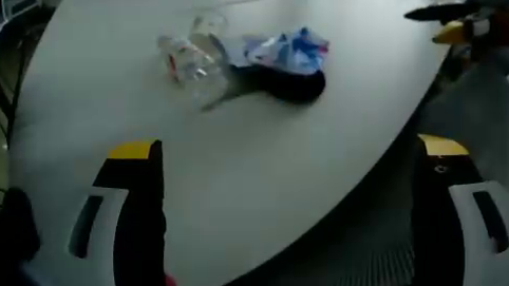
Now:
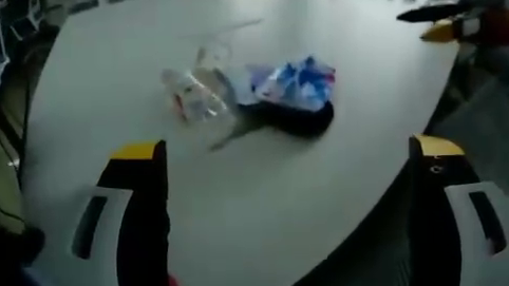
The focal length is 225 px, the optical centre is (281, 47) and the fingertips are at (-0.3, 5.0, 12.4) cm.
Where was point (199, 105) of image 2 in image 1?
[191, 66]
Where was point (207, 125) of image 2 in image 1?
[199, 85]
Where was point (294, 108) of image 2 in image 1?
[286, 72]
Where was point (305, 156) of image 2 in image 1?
[298, 121]
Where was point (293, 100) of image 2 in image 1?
[285, 65]
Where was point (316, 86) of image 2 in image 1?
[309, 55]
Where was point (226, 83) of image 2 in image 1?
[220, 48]
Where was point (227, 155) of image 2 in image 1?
[219, 116]
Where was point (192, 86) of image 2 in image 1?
[186, 47]
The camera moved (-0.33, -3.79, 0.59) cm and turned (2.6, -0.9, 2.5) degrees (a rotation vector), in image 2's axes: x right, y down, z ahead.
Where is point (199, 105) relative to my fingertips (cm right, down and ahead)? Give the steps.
Match in image 1: (191, 66)
Lens distortion: too large to triangulate
Depth: about 30.3 cm
Right of the camera: about -11.9 cm
Down from the camera: about 8.4 cm
From the fingertips = (right, down, depth) - fingertips = (-11.9, 8.4, 30.3) - (-0.3, 5.0, 12.4) = (-11.6, 3.4, 17.9) cm
Would the fingertips close on that exact spot? no
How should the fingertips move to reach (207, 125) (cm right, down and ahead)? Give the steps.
Match in image 1: (199, 85)
Lens distortion: too large to triangulate
Depth: about 29.6 cm
Right of the camera: about -10.6 cm
Down from the camera: about 11.1 cm
From the fingertips = (right, down, depth) - fingertips = (-10.6, 11.1, 29.6) - (-0.3, 5.0, 12.4) = (-10.3, 6.1, 17.2) cm
Would the fingertips close on that exact spot? no
